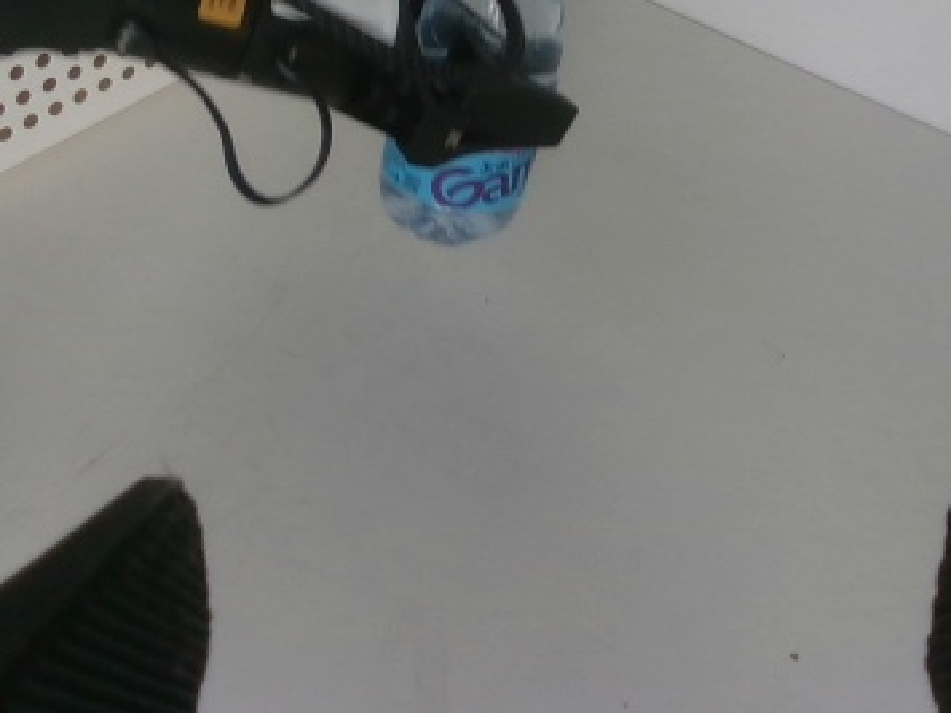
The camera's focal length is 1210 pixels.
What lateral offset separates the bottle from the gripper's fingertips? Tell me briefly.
About 35 millimetres to the left, I think.

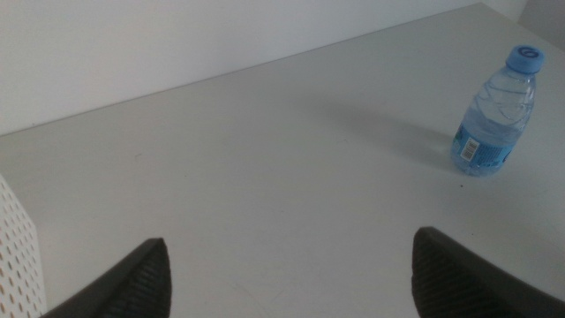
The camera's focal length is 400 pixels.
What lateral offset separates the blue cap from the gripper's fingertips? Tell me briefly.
About 238 millimetres to the right, I think.

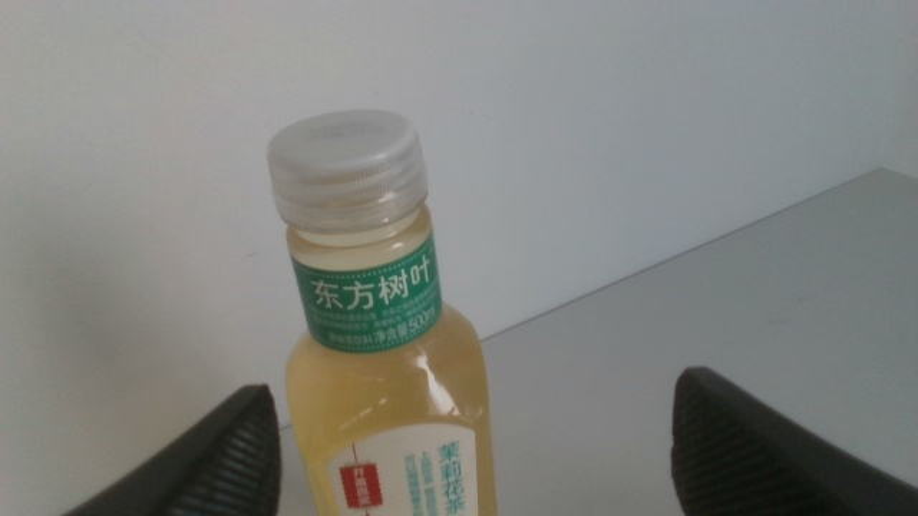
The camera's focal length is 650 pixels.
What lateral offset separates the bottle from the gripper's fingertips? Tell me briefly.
About 23 millimetres to the left, I think.

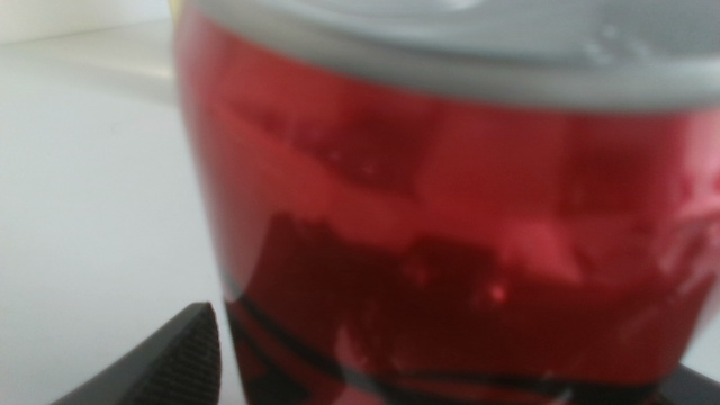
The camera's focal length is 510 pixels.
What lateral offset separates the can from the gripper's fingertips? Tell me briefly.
About 54 millimetres to the right, I think.

